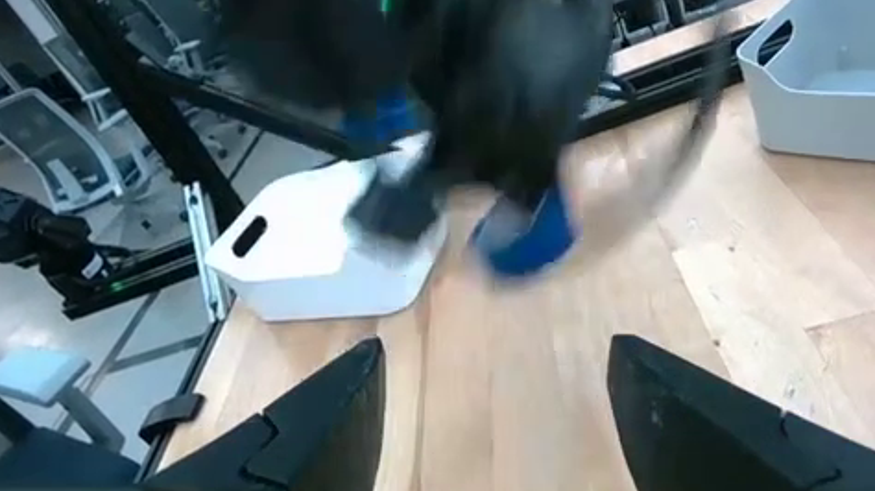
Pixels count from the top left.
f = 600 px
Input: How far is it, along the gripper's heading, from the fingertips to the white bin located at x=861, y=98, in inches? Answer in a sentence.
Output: Projected onto the approach axis, the distance from the fingertips to the white bin located at x=861, y=98 comes to 11.8 inches.
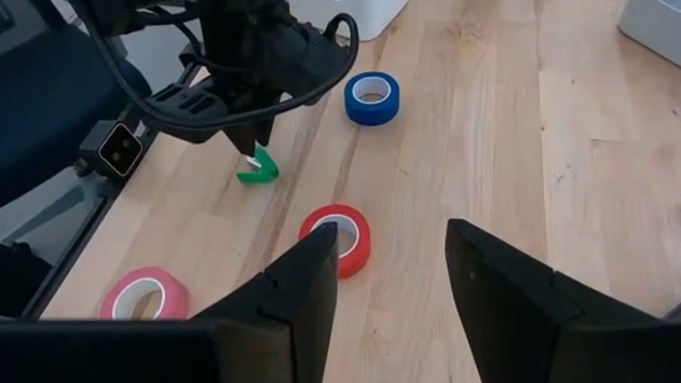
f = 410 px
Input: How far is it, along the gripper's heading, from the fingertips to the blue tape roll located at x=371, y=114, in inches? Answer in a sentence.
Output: Projected onto the approach axis, the distance from the fingertips to the blue tape roll located at x=371, y=114 comes to 12.9 inches.
